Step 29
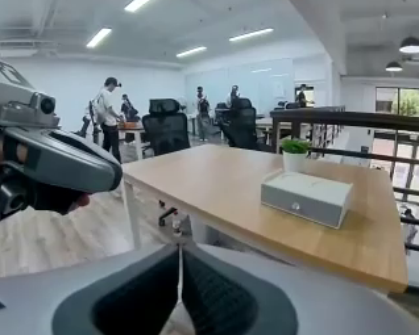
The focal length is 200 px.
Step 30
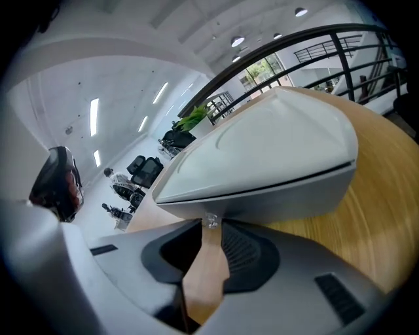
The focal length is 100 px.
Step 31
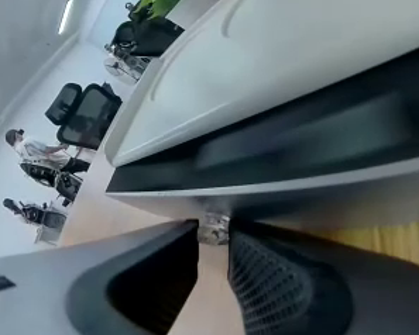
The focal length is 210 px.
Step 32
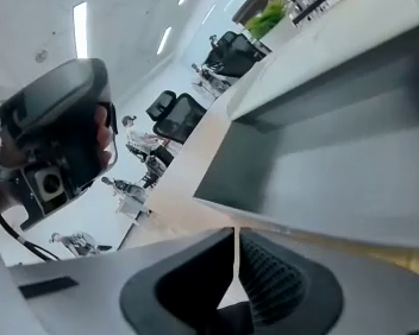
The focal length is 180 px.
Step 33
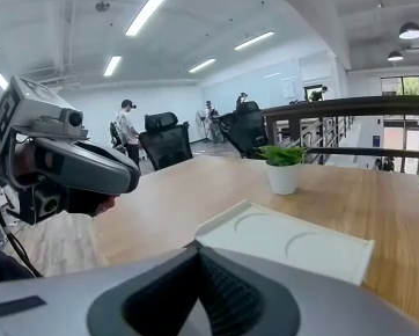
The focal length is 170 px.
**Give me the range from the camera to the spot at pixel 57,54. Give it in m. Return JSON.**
{"value_m": 2.81}

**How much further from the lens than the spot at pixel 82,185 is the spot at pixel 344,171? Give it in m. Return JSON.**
{"value_m": 0.46}

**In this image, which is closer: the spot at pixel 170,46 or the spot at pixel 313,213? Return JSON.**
{"value": "spot at pixel 313,213"}

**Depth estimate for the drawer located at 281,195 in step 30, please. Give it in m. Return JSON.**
{"value_m": 0.05}

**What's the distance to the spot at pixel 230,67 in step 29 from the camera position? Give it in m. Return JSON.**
{"value_m": 5.81}

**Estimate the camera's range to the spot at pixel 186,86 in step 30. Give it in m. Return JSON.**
{"value_m": 4.03}

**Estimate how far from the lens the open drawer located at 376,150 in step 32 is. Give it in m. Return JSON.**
{"value_m": 0.11}

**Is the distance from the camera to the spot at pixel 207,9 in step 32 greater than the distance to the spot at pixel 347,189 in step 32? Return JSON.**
{"value": true}

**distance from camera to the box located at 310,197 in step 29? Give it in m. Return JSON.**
{"value_m": 0.54}

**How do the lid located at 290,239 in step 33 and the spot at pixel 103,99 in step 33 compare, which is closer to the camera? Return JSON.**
{"value": "lid located at 290,239 in step 33"}

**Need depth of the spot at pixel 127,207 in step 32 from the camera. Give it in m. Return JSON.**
{"value_m": 4.20}

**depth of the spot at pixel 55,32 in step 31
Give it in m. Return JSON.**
{"value_m": 4.18}

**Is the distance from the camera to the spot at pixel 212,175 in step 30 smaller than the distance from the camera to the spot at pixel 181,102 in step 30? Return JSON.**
{"value": true}

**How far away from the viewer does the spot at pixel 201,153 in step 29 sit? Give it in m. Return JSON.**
{"value_m": 1.34}

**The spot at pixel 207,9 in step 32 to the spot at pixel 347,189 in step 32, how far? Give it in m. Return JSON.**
{"value_m": 6.18}

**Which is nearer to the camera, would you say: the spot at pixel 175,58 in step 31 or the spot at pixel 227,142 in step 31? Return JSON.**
{"value": "spot at pixel 227,142 in step 31"}

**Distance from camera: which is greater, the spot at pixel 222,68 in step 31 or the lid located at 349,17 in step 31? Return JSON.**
{"value": "spot at pixel 222,68 in step 31"}

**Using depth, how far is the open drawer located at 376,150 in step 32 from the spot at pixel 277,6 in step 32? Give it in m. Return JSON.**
{"value_m": 0.46}

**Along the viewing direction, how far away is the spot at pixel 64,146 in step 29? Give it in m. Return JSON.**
{"value_m": 0.14}

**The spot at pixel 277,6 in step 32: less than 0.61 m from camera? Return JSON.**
{"value": true}

